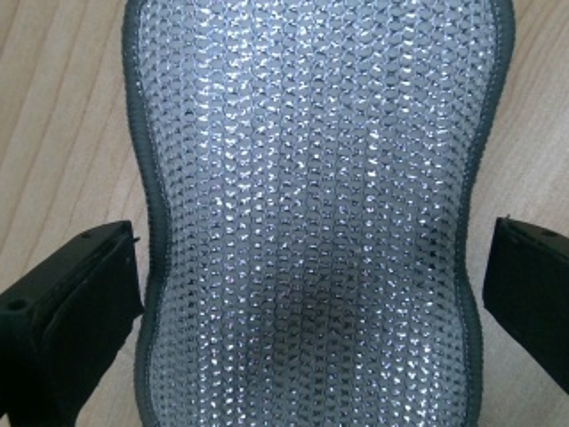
- how much farther the spot at pixel (562, 203) is than the spot at pixel (395, 100) (mm): 24
- the spot at pixel (299, 392) depth (from camera) (mm): 104
- the spot at pixel (217, 367) camera range (mm): 102
- the spot at pixel (299, 392) to the spot at pixel (374, 93) dist (mm): 79
